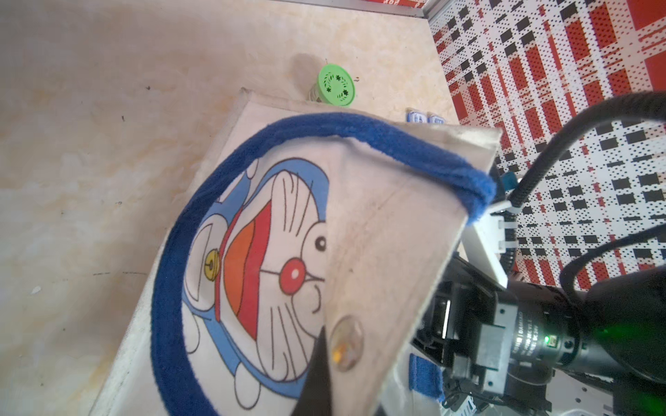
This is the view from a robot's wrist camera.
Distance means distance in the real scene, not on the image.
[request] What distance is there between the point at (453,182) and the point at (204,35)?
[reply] ~41.7 cm
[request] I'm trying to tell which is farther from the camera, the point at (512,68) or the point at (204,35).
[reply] The point at (512,68) is more distant.
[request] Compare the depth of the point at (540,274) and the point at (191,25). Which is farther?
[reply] Farther: the point at (540,274)
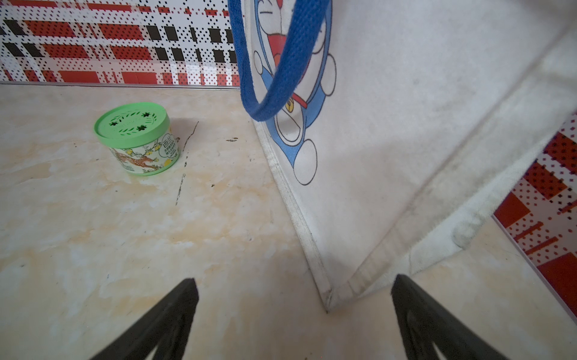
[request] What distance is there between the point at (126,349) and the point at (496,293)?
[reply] ~26.6 cm
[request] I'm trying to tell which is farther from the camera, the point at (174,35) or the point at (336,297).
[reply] The point at (174,35) is more distant.
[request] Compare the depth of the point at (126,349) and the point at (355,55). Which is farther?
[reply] Farther: the point at (355,55)
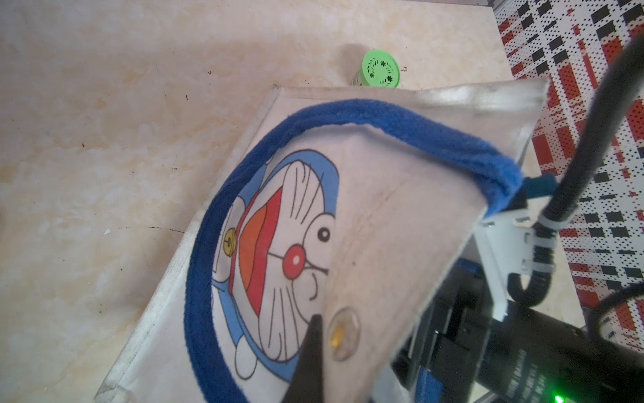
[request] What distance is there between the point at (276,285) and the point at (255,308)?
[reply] ~2.4 cm
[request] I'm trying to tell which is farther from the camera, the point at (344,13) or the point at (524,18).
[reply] The point at (524,18) is more distant.
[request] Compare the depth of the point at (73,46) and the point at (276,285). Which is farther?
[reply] Farther: the point at (73,46)
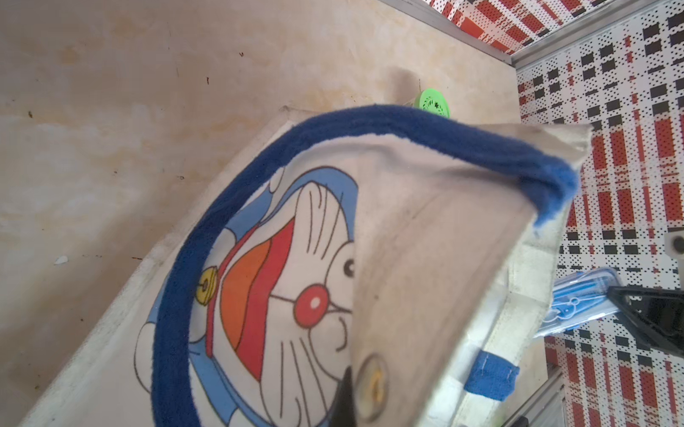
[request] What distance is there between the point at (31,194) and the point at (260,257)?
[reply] ~20.6 cm
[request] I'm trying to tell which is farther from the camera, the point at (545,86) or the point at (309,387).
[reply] The point at (545,86) is more distant.
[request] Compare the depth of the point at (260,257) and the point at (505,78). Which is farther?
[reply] Farther: the point at (505,78)
